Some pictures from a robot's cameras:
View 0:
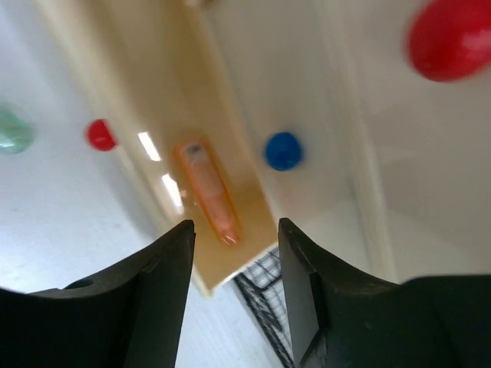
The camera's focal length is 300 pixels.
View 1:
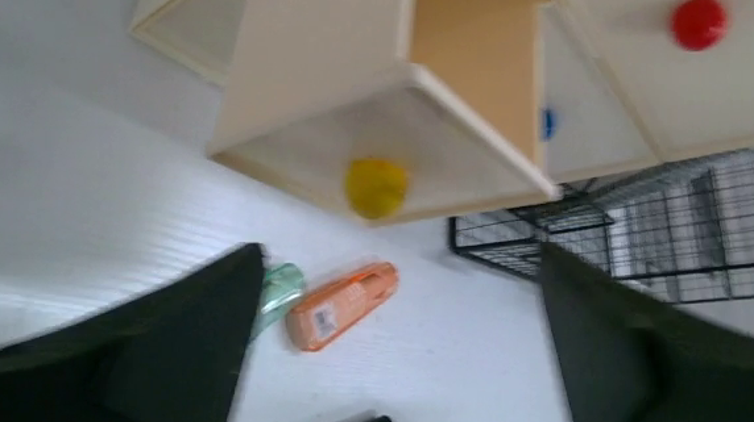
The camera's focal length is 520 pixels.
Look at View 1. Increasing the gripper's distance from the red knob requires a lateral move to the left.
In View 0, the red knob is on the left.
